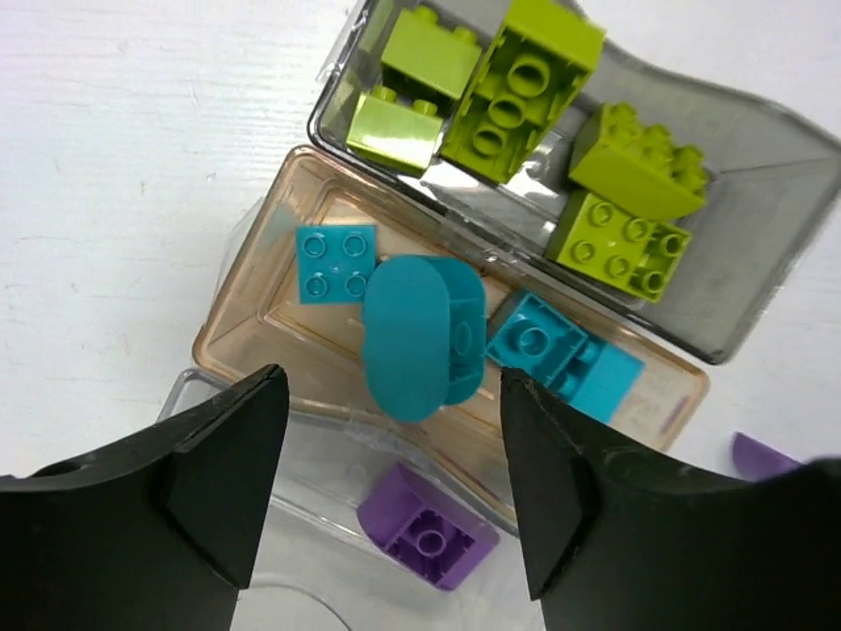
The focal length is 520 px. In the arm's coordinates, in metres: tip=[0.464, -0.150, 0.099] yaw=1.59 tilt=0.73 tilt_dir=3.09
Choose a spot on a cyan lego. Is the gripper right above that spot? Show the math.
Cyan lego: at (337, 255)
Spot straight below the gripper: (390, 347)
Error right in the image ~ -0.020 m
Error up in the image ~ 0.034 m
Image right, in the arm's axes = (cos(yaw), sin(yaw)) = (cos(1.59), sin(1.59)) = (-0.019, 1.000)
Image up, in the arm's axes = (-sin(yaw), cos(yaw)) = (-1.000, -0.019)
Move = error right * image right + error up * image up = -0.020 * (-0.019, 1.000) + 0.034 * (-1.000, -0.019) = (-0.034, -0.021) m
Goal = tip + move = (0.464, -0.150) + (-0.034, -0.021) = (0.430, -0.171) m
Distance to move = sqrt((-0.034)**2 + (-0.021)**2) = 0.040 m
Lined up (within 0.02 m)? 0.040 >= 0.02, so no
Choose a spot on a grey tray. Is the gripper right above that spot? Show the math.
Grey tray: at (775, 164)
Spot straight below the gripper: (390, 347)
Error right in the image ~ 0.135 m
Error up in the image ~ 0.065 m
Image right, in the arm's axes = (cos(yaw), sin(yaw)) = (cos(1.59), sin(1.59)) = (-0.019, 1.000)
Image up, in the arm's axes = (-sin(yaw), cos(yaw)) = (-1.000, -0.019)
Move = error right * image right + error up * image up = 0.135 * (-0.019, 1.000) + 0.065 * (-1.000, -0.019) = (-0.068, 0.134) m
Goal = tip + move = (0.464, -0.150) + (-0.068, 0.134) = (0.396, -0.016) m
Distance to move = sqrt((-0.068)**2 + 0.134**2) = 0.150 m
Lined up (within 0.02 m)? 0.150 >= 0.02, so no
